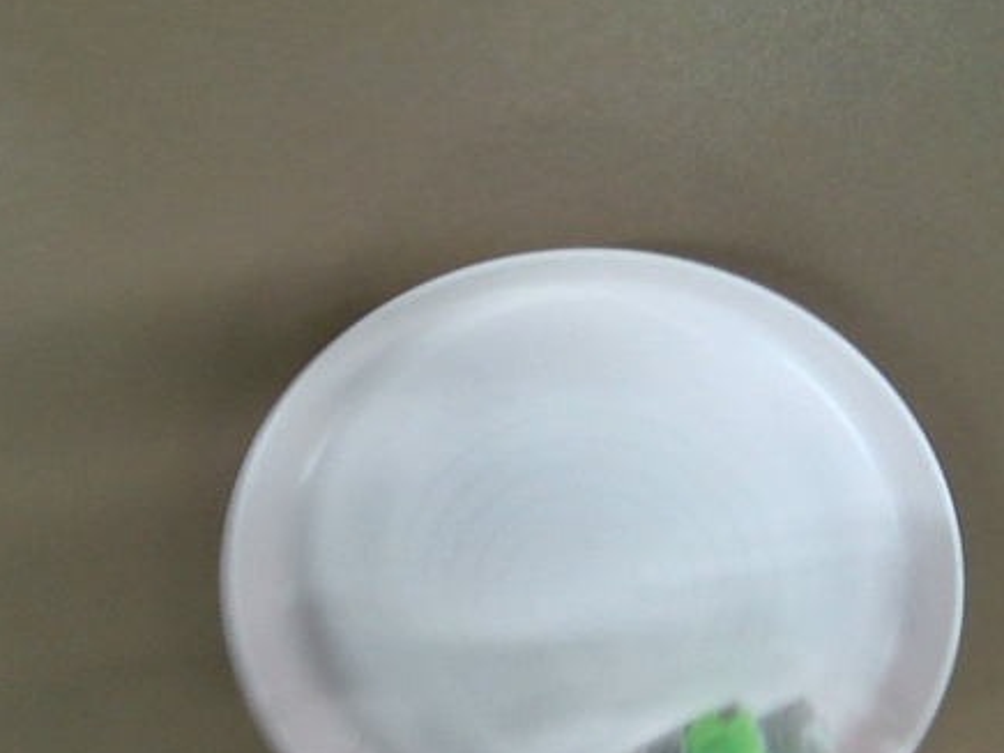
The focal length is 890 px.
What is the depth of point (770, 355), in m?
0.208
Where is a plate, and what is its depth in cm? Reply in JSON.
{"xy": [588, 507], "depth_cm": 23.0}
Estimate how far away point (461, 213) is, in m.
0.211
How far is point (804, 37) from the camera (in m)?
0.192
